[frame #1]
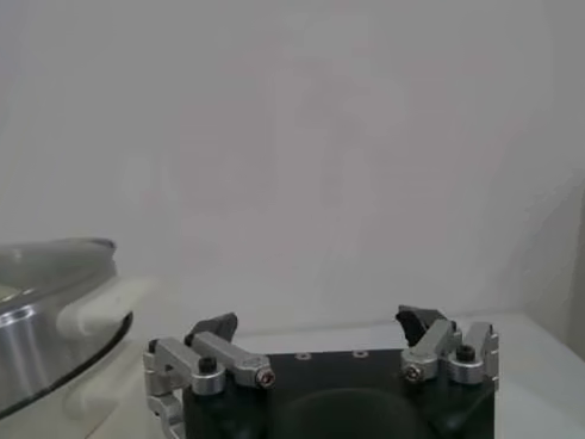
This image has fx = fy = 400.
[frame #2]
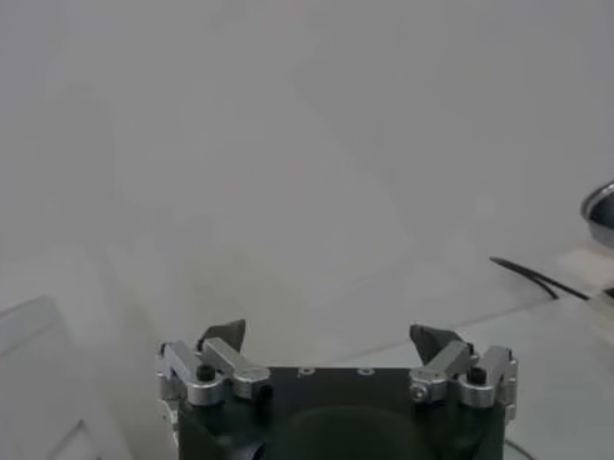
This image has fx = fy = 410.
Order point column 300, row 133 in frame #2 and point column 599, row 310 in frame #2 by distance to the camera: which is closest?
point column 599, row 310 in frame #2

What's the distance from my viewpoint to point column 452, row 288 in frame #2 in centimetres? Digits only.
69.3

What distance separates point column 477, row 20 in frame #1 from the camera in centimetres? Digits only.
53.7

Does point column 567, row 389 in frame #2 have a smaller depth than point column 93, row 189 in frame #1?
Yes.

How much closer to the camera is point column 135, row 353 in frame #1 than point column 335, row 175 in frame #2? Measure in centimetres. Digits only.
31.1

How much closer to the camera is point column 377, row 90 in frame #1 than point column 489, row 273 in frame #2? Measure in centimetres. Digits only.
12.0

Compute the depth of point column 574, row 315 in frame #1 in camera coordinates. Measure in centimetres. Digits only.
61.8

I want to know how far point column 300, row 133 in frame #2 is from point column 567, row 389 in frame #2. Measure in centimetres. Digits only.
50.1

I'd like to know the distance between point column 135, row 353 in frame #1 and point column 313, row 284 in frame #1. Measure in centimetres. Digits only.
33.6

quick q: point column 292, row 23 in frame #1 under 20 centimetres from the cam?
No.

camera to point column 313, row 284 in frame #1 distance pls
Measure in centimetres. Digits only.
63.8

